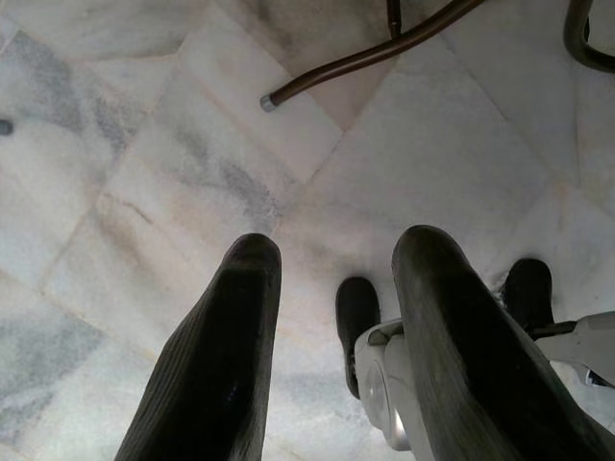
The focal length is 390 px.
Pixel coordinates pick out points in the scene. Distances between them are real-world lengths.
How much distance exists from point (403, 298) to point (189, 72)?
0.672m

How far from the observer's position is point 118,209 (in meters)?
0.660

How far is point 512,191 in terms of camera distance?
2.156 ft

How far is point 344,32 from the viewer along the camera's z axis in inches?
25.96

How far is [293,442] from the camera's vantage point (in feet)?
2.134

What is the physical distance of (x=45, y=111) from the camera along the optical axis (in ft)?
2.189

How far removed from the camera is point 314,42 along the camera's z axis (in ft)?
2.168

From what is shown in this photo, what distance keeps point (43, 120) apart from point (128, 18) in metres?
0.225

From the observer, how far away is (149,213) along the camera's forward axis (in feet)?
2.164

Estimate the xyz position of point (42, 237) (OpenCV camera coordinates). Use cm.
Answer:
(-45.2, 1.3, 66.1)

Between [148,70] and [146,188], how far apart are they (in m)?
0.201

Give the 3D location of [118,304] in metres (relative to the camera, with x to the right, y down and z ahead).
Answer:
(-0.322, 0.125, 0.658)

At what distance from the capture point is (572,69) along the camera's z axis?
658 millimetres

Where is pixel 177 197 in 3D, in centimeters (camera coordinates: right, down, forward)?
(-22.4, -5.5, 66.0)

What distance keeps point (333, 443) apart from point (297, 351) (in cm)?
16.3

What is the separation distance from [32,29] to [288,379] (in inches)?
29.05

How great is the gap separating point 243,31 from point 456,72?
1.197ft

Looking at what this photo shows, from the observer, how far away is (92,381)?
25.86 inches
